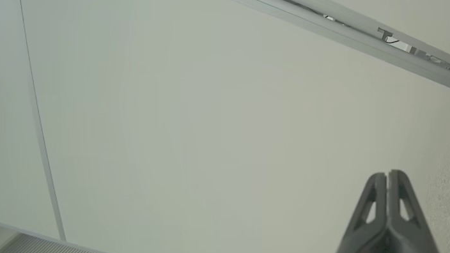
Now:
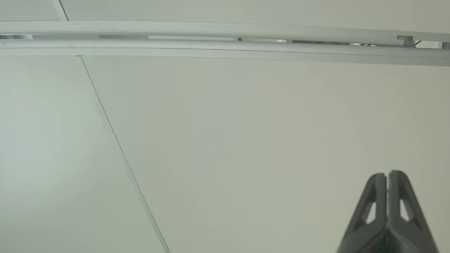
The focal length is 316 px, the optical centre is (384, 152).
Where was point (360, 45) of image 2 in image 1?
[335, 21]
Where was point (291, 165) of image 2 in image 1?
[225, 121]
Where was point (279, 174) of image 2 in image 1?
[208, 126]
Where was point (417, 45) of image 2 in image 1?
[392, 42]
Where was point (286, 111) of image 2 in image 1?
[237, 63]
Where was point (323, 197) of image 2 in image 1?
[249, 163]
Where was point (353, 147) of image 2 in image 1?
[297, 122]
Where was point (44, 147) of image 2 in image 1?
out of view
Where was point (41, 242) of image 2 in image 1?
out of view
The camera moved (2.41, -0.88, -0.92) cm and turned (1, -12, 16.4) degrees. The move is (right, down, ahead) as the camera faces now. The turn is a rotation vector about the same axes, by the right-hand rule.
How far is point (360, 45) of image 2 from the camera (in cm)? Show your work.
In image 1: (335, 21)
Lens distortion: small
With the camera's turn undone = (335, 21) rotated by (-1, 12, -16.4) degrees = (368, 39)
Disparity in x = 368 - 360 = 8 px, too small to triangulate
Depth: about 73.8 cm
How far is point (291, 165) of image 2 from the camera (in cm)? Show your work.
In image 1: (225, 121)
Lens distortion: small
With the camera's turn undone = (225, 121) rotated by (-1, 12, -16.4) degrees = (299, 162)
Disparity in x = 299 - 291 = 8 px, too small to triangulate
Depth: about 91.3 cm
